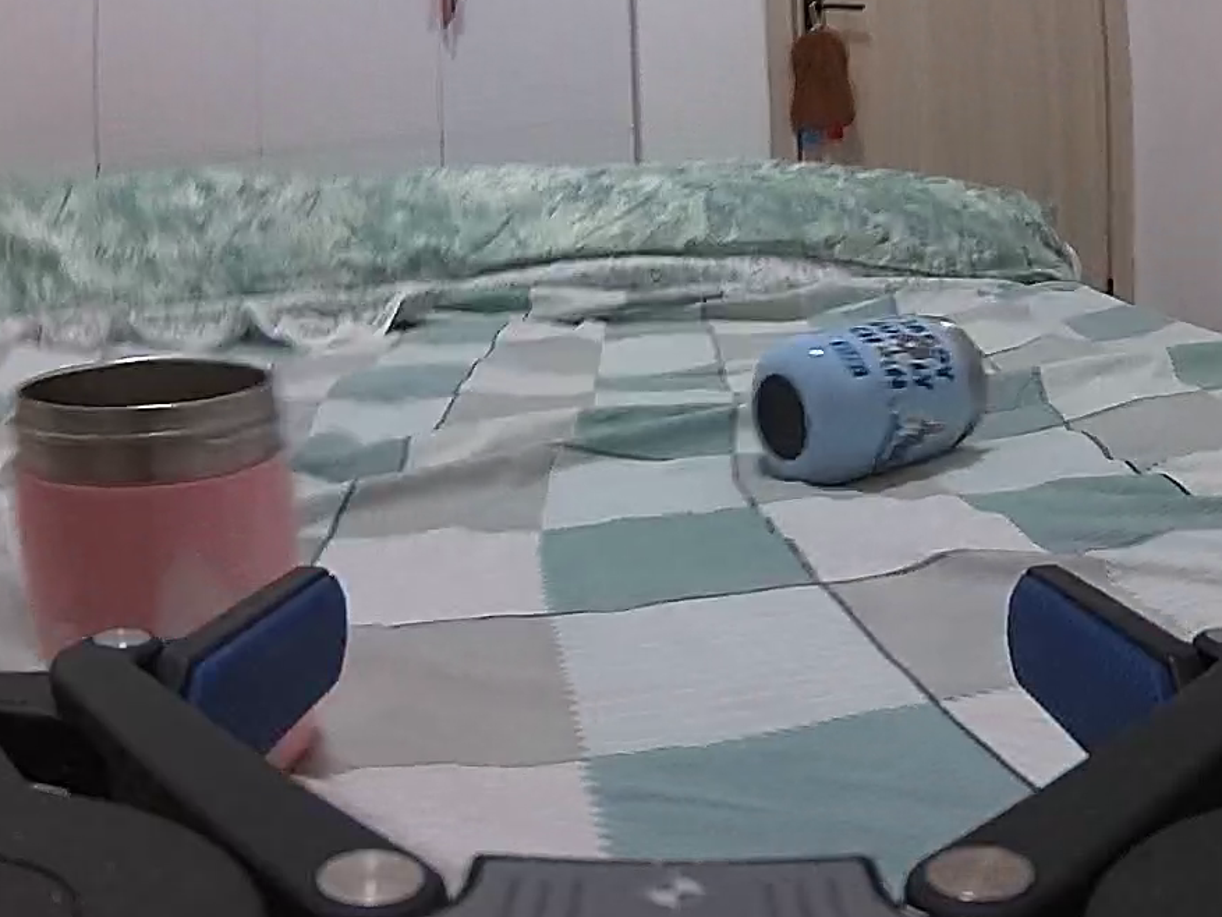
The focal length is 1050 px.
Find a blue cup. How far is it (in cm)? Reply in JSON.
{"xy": [867, 400], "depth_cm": 51.6}
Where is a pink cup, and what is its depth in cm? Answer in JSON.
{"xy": [156, 505], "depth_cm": 22.8}
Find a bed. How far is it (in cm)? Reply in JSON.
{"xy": [714, 686], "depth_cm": 30.6}
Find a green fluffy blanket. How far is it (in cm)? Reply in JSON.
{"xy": [463, 226], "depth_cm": 113.7}
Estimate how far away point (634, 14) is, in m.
2.220
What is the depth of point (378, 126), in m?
2.185
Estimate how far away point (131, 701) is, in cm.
8.0
